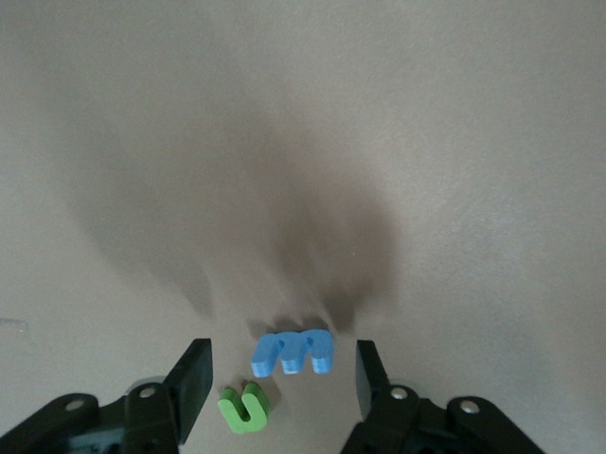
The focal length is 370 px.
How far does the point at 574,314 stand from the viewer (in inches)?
6.19

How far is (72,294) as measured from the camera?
0.19 meters

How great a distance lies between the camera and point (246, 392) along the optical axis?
188 millimetres

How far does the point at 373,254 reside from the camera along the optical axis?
6.37 inches

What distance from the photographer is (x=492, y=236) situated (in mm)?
152

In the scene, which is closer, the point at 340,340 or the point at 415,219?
the point at 415,219

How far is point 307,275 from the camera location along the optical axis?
0.17 metres

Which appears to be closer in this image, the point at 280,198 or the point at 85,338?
the point at 280,198

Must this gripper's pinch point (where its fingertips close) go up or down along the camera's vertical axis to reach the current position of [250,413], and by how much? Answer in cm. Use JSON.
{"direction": "down", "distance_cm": 3.3}

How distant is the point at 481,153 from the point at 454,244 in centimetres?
3.9

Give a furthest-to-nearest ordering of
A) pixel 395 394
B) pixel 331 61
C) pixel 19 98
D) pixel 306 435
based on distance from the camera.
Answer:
1. pixel 306 435
2. pixel 19 98
3. pixel 331 61
4. pixel 395 394

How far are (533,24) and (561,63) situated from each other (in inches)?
0.68

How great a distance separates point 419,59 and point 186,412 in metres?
0.15

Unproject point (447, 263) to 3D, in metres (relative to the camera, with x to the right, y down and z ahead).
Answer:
(0.061, 0.014, 0.158)

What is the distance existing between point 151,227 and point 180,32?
85 millimetres

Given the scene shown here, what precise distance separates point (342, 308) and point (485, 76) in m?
0.11

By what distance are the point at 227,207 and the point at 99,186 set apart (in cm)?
6.2

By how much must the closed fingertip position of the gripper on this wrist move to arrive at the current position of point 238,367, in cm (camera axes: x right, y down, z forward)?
(-2.5, 0.9, 2.6)

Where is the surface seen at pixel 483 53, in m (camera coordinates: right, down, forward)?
(0.064, -0.065, 0.132)

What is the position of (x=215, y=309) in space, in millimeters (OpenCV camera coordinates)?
(-45, 39, 182)

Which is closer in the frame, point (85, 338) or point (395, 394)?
point (395, 394)

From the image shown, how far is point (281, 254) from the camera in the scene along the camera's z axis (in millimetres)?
168

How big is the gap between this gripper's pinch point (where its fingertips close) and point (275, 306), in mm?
29

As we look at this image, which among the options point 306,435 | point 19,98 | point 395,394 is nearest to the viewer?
point 395,394

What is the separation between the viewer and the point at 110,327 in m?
0.19

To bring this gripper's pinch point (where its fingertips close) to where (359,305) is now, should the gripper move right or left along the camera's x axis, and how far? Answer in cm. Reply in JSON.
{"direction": "right", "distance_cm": 3.5}

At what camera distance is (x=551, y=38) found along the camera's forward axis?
128 millimetres
